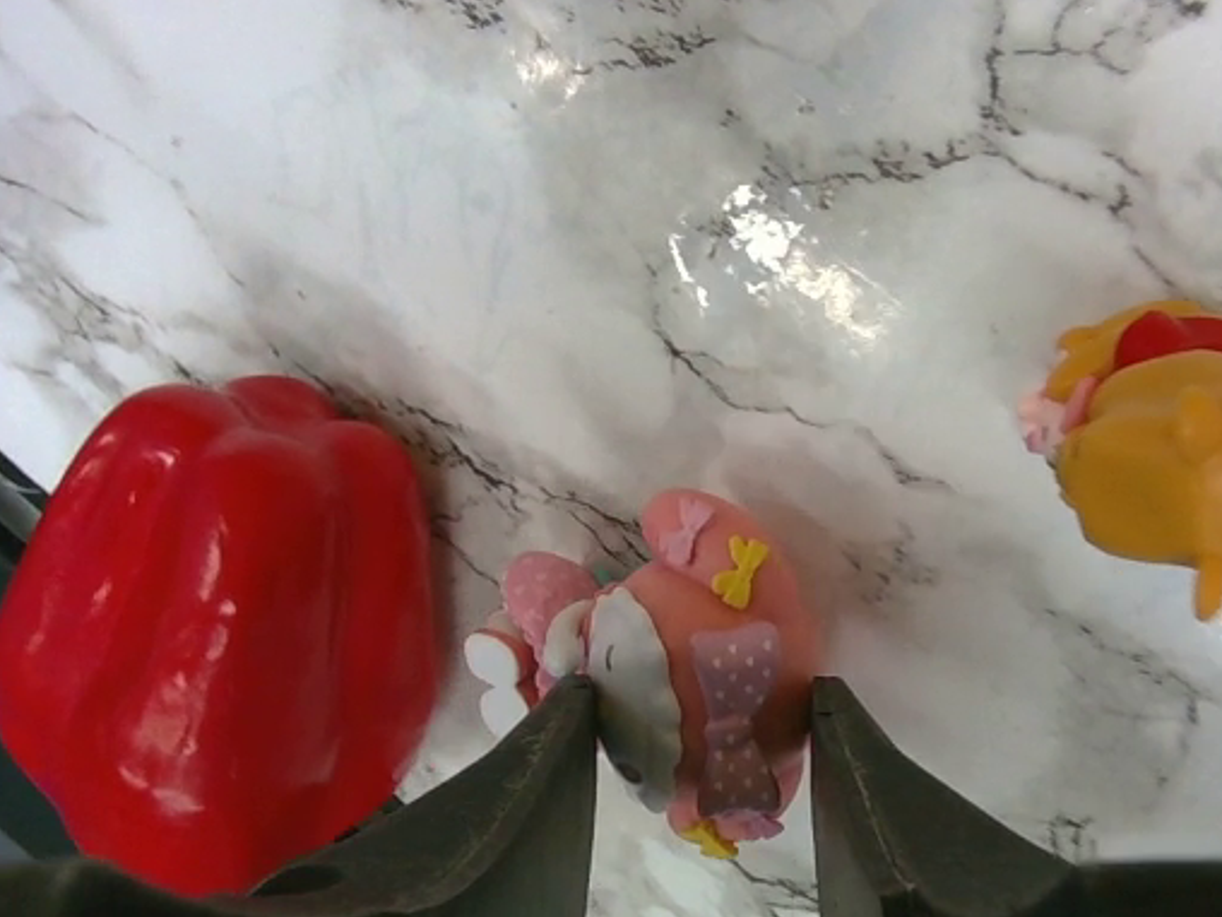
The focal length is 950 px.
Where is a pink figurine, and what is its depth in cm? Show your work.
Location: (698, 648)
Edges: (609, 759), (747, 516)
Size in pixels = sqrt((747 - 609)^2 + (759 - 516)^2) = 279 px
Physical size: about 4.4 cm
Distance = focal length * physical size / size in pixels = 950 * 4.4 / 279 = 15.0 cm
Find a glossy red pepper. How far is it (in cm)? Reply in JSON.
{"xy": [217, 648], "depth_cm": 15.1}
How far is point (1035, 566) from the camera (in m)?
0.152
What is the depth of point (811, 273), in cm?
14.6
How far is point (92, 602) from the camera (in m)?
0.155
